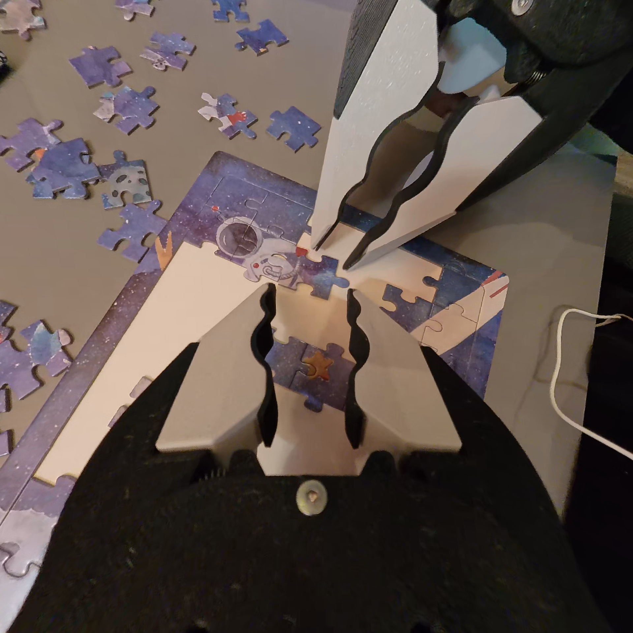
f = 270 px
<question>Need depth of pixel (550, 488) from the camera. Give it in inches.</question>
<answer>Approximately 5.9 inches</answer>
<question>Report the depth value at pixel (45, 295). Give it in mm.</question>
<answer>Approximately 146 millimetres</answer>
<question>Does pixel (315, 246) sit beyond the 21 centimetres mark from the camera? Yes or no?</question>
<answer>No</answer>
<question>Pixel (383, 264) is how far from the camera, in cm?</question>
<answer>Approximately 17.4 centimetres</answer>
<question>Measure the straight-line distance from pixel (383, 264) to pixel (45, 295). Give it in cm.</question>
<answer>Approximately 19.7 centimetres</answer>
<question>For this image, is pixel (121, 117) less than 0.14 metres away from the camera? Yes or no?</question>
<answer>No</answer>
